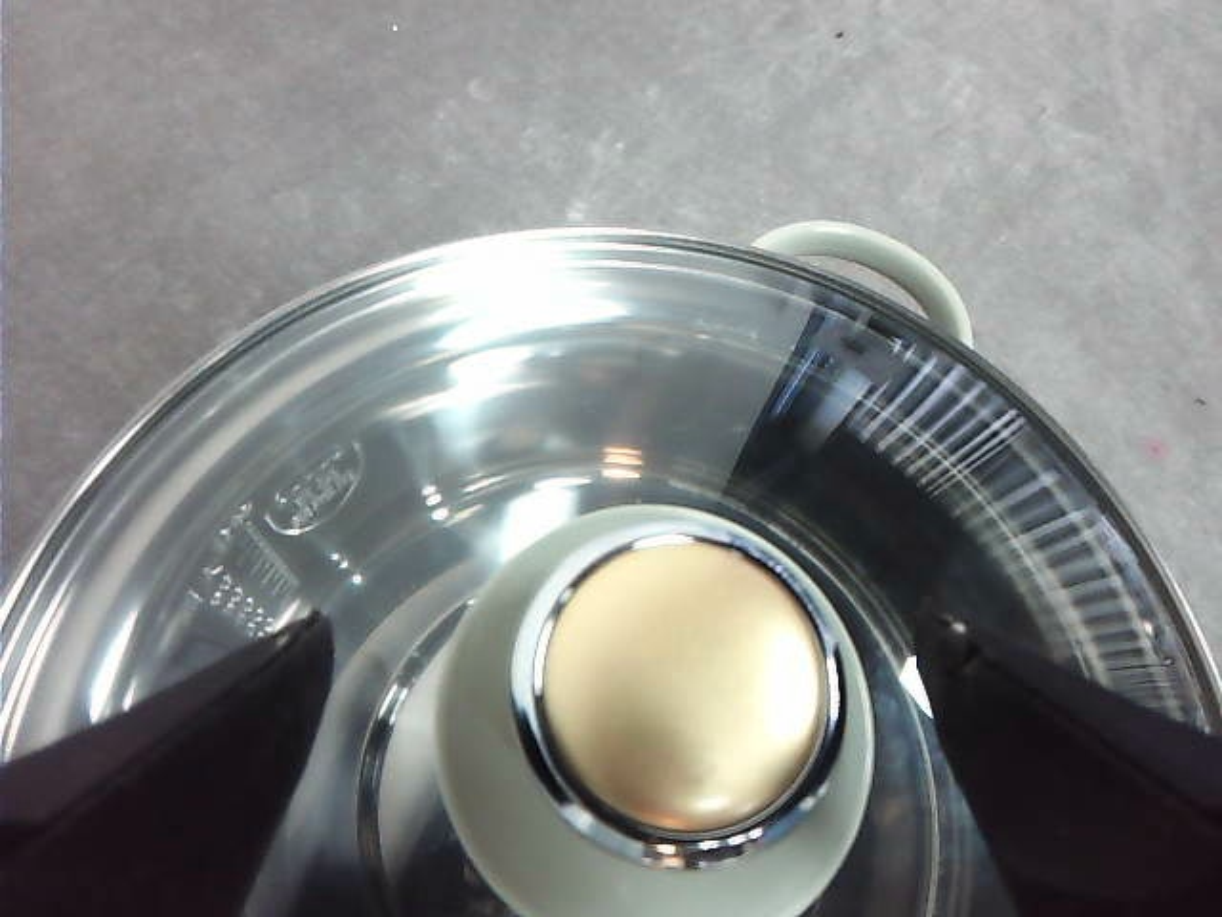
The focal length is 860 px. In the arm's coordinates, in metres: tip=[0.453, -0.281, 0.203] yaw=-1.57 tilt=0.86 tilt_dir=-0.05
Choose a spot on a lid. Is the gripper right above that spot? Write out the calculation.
Lid: pixel (392, 440)
Where the gripper would land: (624, 634)
Offset right in the image ≈ -0.051 m
Offset up in the image ≈ 0.061 m
Image right, in the arm's axes = (cos(yaw), sin(yaw)) = (cos(-1.57), sin(-1.57)) = (0.001, -1.000)
Image up, in the arm's axes = (-sin(yaw), cos(yaw)) = (1.000, 0.001)
Move = offset right × image right + offset up × image up = -0.051 × (0.001, -1.000) + 0.061 × (1.000, 0.001) = (0.061, 0.051) m
New position = tip + move = (0.453, -0.281) + (0.061, 0.051) = (0.514, -0.230) m
Distance to move = √(0.061² + 0.051²) = 0.080 m
Lined up (within 0.02 m)? 0.080 ≥ 0.02, so no
